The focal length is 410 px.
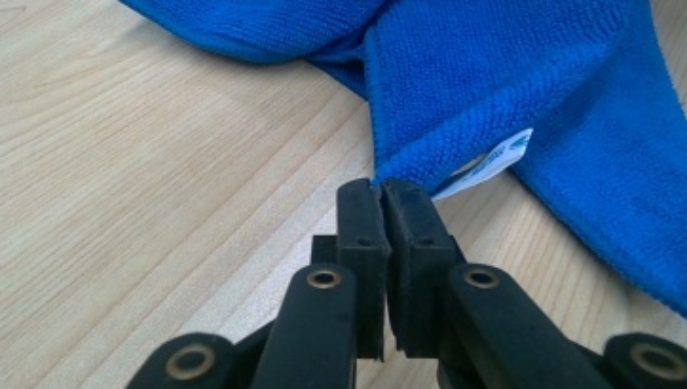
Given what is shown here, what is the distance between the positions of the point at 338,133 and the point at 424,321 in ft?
0.317

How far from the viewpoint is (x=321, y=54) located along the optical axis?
0.176 metres

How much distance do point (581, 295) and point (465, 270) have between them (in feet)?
0.270

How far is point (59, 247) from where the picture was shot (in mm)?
137

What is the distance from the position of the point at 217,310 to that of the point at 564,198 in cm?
12.4

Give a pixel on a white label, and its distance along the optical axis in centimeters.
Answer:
(496,160), 13.6 centimeters

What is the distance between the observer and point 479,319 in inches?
2.40

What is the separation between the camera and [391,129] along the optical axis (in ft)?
0.490

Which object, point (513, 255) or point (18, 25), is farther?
point (18, 25)

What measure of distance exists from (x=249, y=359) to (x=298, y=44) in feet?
0.452

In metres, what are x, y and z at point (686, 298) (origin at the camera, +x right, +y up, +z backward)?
(0.105, -0.032, -0.127)

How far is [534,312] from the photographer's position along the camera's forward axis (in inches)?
2.45

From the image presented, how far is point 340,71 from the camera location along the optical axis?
17.5 cm

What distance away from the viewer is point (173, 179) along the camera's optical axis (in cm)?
15.0

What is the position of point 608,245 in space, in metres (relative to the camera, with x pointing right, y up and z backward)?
(0.088, -0.017, -0.137)

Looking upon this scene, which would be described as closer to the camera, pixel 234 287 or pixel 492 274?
pixel 492 274

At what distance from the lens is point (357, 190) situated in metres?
0.101

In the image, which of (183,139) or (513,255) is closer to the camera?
(513,255)
